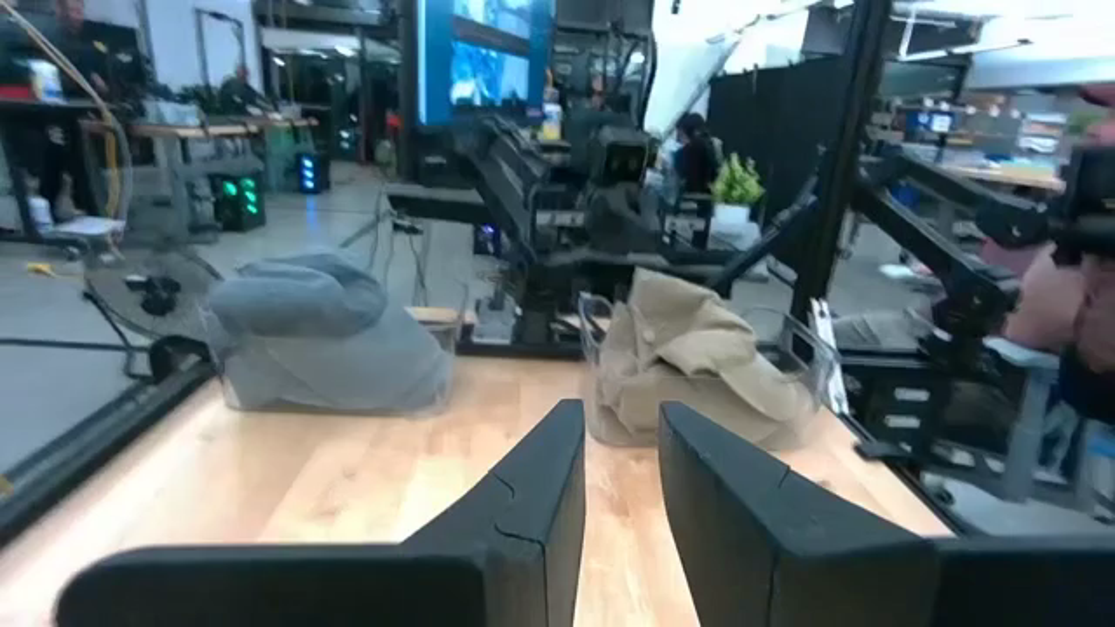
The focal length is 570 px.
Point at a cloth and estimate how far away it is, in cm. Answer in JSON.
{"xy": [319, 347], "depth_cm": 55.7}
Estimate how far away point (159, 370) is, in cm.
64.7
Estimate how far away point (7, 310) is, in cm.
281.5
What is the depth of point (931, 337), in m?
0.830
